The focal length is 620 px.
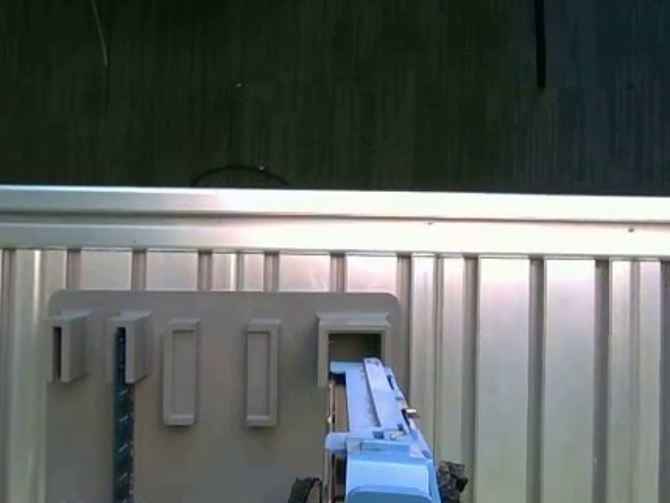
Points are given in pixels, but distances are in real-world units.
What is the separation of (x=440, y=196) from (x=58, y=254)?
0.755ft

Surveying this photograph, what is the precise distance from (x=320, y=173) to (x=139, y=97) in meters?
0.379

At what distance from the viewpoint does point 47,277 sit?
1.199ft

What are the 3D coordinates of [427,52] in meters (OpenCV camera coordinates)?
(0.178, -0.383, 1.177)

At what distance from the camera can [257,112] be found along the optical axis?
1.177 m

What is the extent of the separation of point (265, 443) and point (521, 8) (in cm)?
108.2

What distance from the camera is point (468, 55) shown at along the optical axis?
117.6 centimetres

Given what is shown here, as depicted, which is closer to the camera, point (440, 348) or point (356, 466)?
point (356, 466)

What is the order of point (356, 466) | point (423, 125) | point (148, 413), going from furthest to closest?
point (423, 125), point (148, 413), point (356, 466)

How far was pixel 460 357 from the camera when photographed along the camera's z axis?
368 millimetres

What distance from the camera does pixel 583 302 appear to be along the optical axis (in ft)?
1.209

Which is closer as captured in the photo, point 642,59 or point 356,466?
point 356,466

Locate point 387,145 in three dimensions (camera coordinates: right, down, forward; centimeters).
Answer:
(10.0, -20.2, 117.5)

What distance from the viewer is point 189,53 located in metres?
1.180

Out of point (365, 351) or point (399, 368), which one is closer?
point (365, 351)

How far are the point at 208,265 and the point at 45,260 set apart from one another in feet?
0.318

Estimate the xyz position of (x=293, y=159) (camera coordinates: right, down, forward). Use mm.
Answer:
(-79, -175, 1175)

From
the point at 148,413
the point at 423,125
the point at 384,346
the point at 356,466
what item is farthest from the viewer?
the point at 423,125

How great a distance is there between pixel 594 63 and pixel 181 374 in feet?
3.614

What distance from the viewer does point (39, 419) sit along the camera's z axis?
14.35 inches

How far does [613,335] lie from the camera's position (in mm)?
368

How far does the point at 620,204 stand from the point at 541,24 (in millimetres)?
849

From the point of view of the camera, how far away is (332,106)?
3.859 ft
